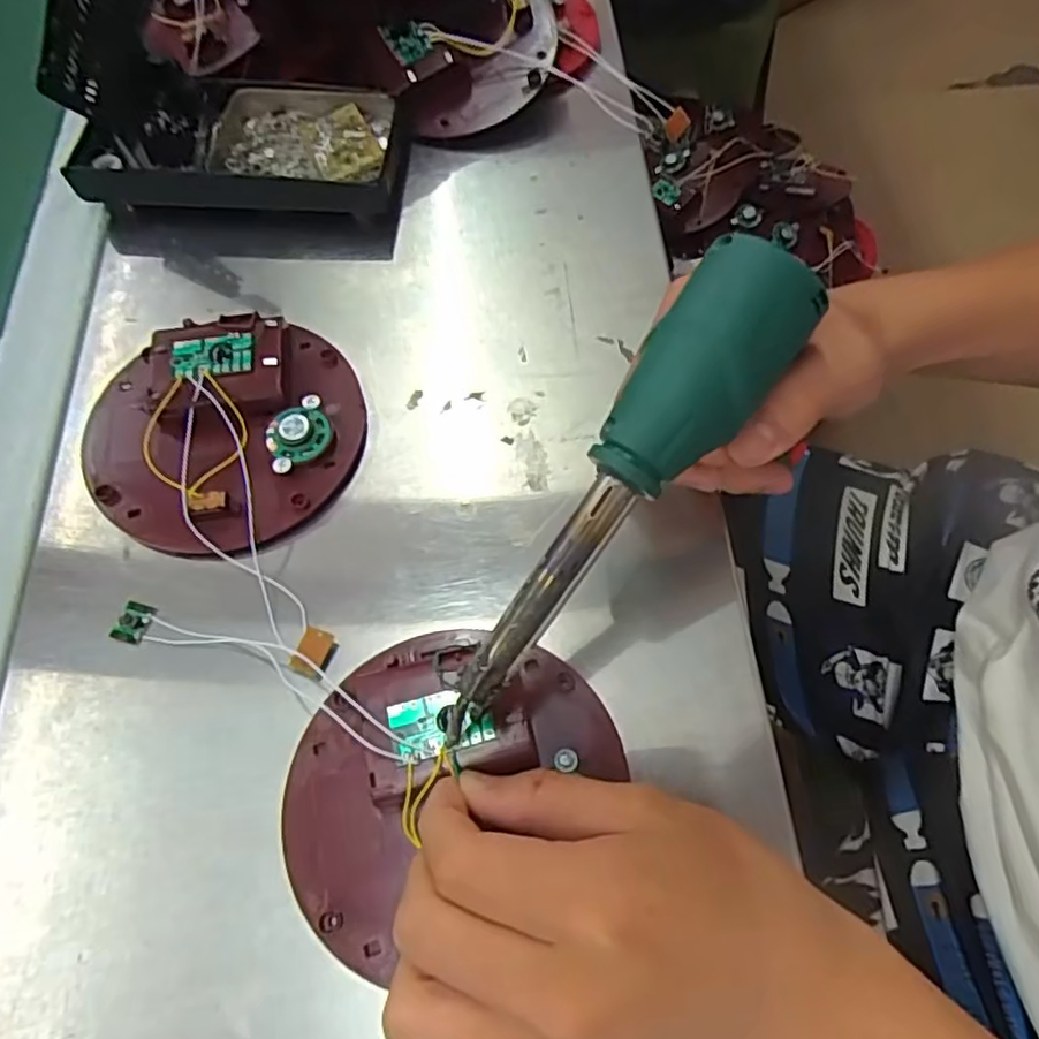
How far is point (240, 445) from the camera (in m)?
0.308
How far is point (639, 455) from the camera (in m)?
0.225
